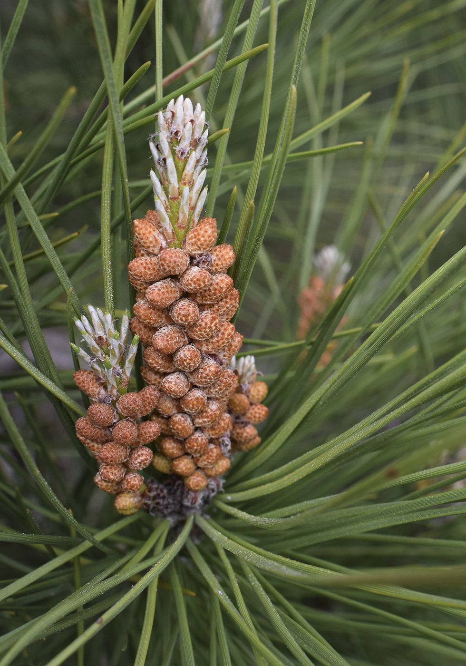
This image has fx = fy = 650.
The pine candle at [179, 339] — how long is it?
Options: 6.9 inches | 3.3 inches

3.3 inches

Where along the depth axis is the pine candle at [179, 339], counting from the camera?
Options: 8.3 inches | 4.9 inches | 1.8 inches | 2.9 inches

4.9 inches

